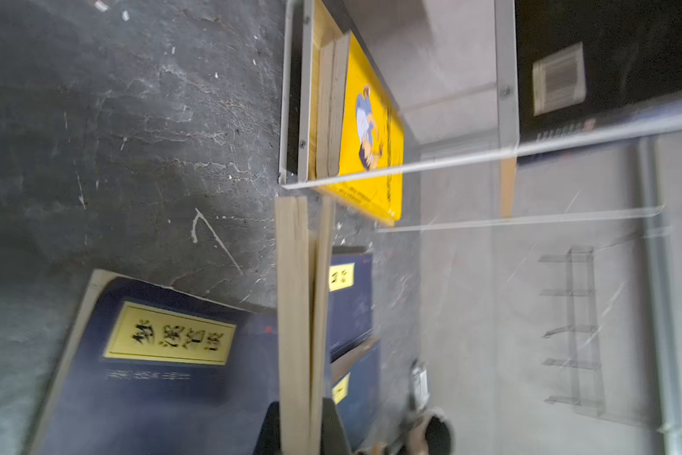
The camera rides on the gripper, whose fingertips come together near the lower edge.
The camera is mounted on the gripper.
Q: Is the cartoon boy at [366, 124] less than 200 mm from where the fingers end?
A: No.
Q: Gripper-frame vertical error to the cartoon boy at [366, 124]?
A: Up: 56 mm.
